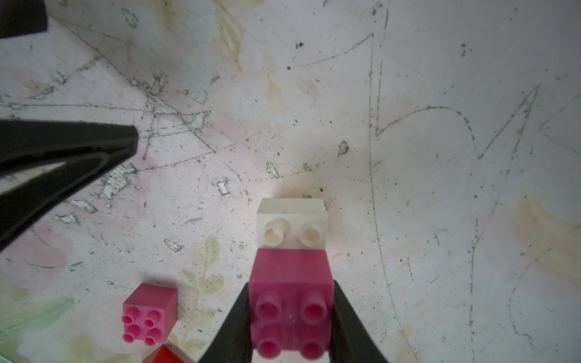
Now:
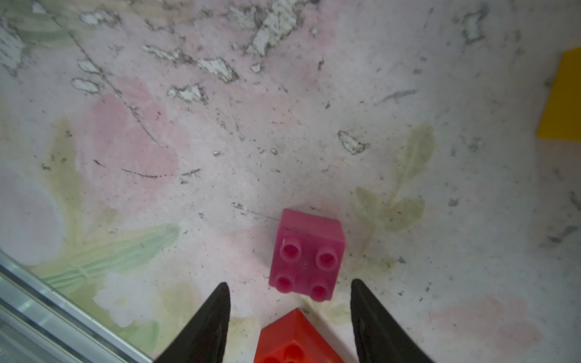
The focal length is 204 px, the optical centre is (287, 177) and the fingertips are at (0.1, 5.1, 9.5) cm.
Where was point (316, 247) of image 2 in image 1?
[144, 315]
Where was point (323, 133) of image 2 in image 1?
[155, 240]
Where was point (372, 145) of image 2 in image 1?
[185, 246]
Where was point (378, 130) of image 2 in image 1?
[186, 238]
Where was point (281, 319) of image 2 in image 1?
[153, 353]
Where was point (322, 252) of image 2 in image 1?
[145, 318]
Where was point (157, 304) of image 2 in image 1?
[65, 350]
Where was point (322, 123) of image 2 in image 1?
[153, 235]
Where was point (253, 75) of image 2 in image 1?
[106, 209]
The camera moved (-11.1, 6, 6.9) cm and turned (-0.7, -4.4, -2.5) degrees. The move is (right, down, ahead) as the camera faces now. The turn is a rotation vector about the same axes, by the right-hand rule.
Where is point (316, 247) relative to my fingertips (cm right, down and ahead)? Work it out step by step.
In image 1: (144, 315)
Lens distortion: small
Without the rotation = (144, 315) rotated by (0.7, 4.4, 2.5) degrees = (162, 299)
Disparity in x = 162 − 316 = -154 px
Pixels from centre = 162 − 287 = -125 px
Depth = (focal length × move right − pixels from centre × move ahead) ÷ disparity = (204 × (-11.1) − (-125) × 6.9) ÷ (-154) = (-2264.4 − (-862.5)) ÷ (-154) = -1401.9 ÷ (-154) = 9.1 cm
Right of the camera ≈ 1.3 cm
Down from the camera ≈ 2.9 cm
From the fingertips = (right, down, depth) − fingertips = (1.3, 2.9, 9.1) − (0.1, 5.1, 9.5) = (1.2, -2.2, -0.4) cm
Is that point where the fingertips would close? no
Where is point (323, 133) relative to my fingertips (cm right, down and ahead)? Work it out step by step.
In image 1: (155, 240)
Lens distortion: small
Without the rotation = (155, 240) rotated by (0.7, 4.4, 2.5) degrees = (174, 229)
Disparity in x = 174 − 323 = -149 px
Pixels from centre = 174 − 287 = -113 px
Depth = (focal length × move right − pixels from centre × move ahead) ÷ disparity = (204 × (-11.1) − (-113) × 6.9) ÷ (-149) = (-2264.4 − (-779.7)) ÷ (-149) = -1484.7 ÷ (-149) = 10.0 cm
Right of the camera ≈ 1.7 cm
Down from the camera ≈ -2.0 cm
From the fingertips = (right, down, depth) − fingertips = (1.7, -2.0, 10.0) − (0.1, 5.1, 9.5) = (1.6, -7.1, 0.5) cm
Is that point where the fingertips would close? no
